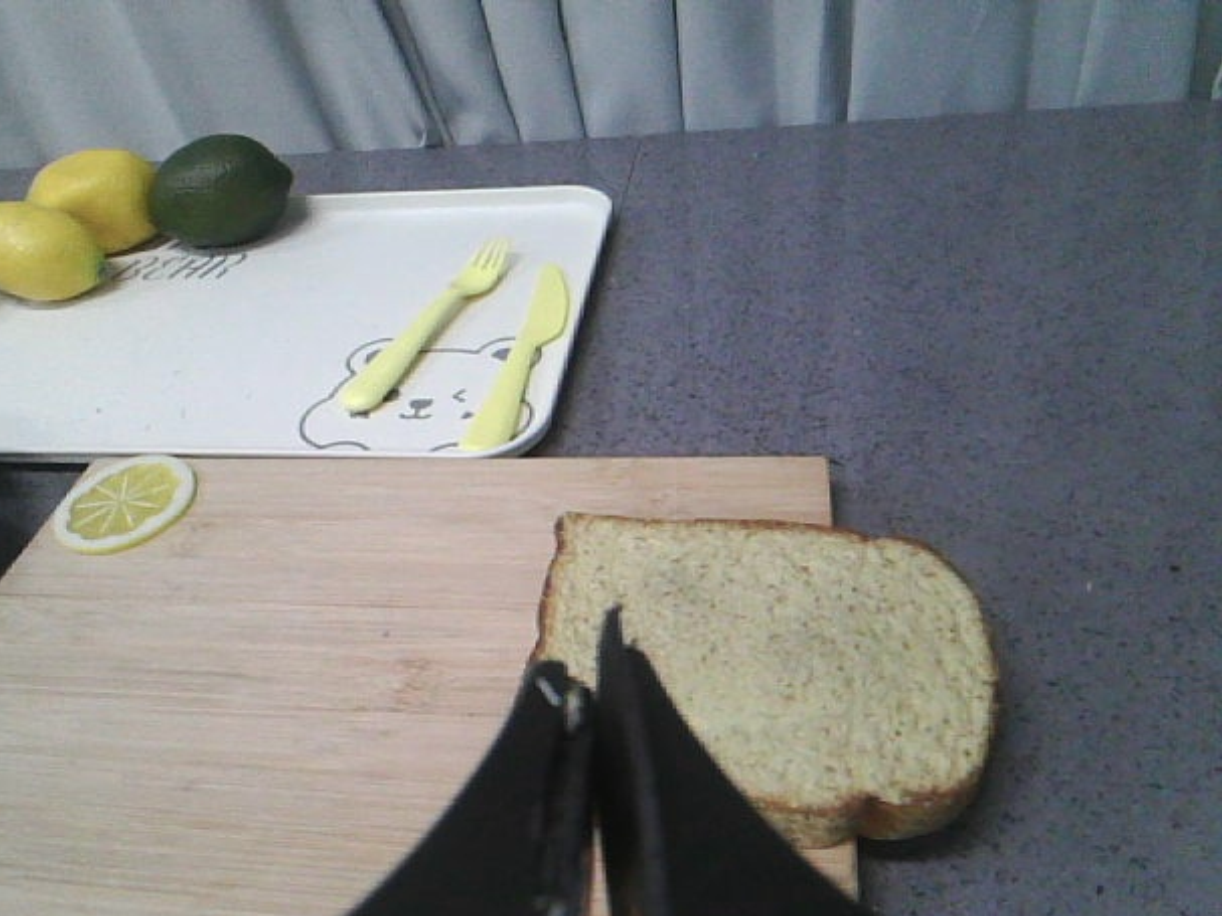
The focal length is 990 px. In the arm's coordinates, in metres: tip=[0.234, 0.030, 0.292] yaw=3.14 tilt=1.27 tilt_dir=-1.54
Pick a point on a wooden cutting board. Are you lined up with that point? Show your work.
Wooden cutting board: pixel (202, 729)
Going straight down, the gripper lands: below the picture
Offset right in the picture ~ -0.152 m
Offset up in the picture ~ 0.137 m
Picture right, in the arm's axes = (cos(yaw), sin(yaw)) = (cos(3.14), sin(3.14)) = (-1.000, 0.002)
Picture up, in the arm's axes = (-sin(yaw), cos(yaw)) = (-0.002, -1.000)
Move = offset right * picture right + offset up * picture up = -0.152 * (-1.000, 0.002) + 0.137 * (-0.002, -1.000) = (0.152, -0.137) m
Goal = tip + move = (0.234, 0.030) + (0.152, -0.137) = (0.386, -0.107) m
Length of the move = sqrt(0.152**2 + (-0.137)**2) = 0.205 m
Lined up (within 0.02 m)? 0.205 >= 0.02, so no
